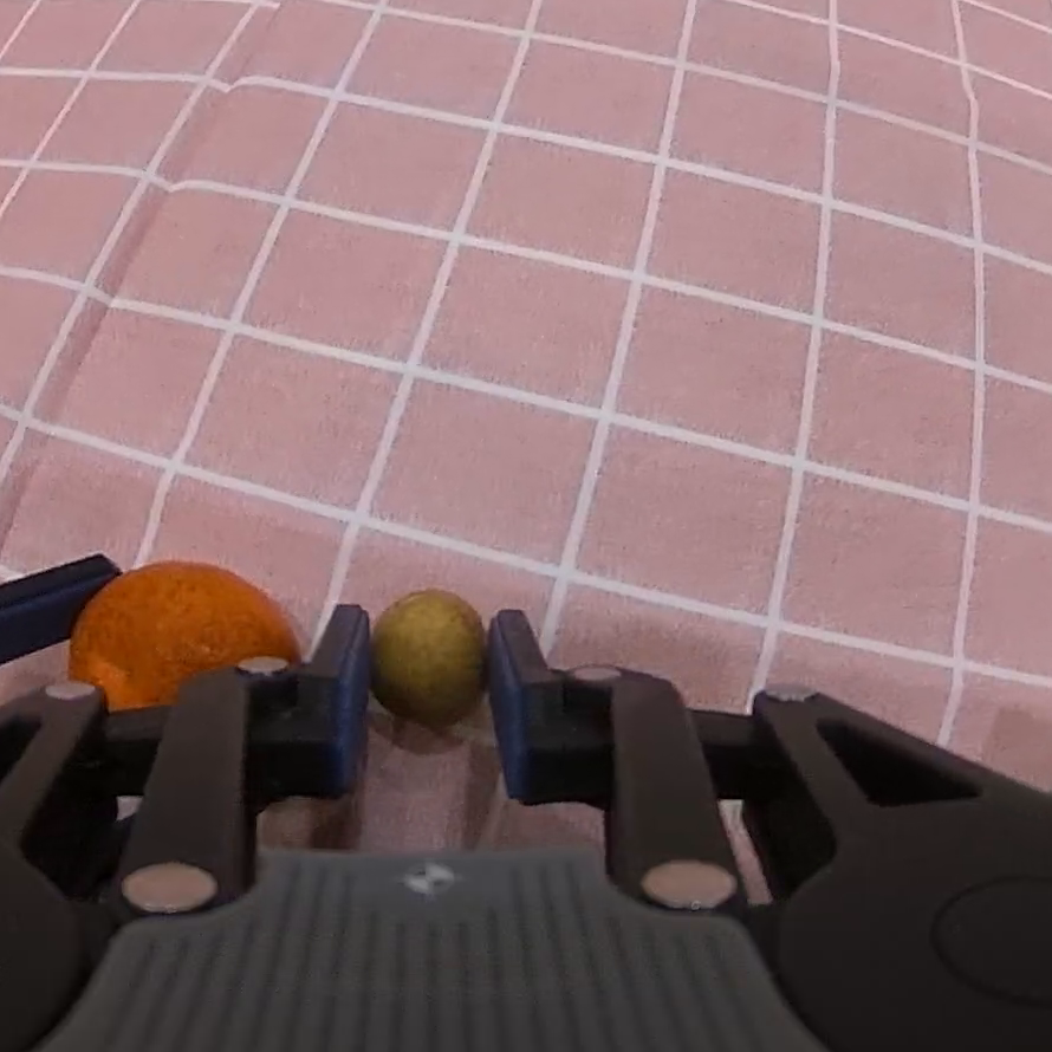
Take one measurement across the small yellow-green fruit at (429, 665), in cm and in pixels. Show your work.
Real size ≈ 2.5 cm
Opposite edges: (429, 589), (429, 727)
Size in pixels = 727 − 589 = 138 px
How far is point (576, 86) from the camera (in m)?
0.24
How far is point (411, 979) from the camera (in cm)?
4.8
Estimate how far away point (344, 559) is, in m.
0.19
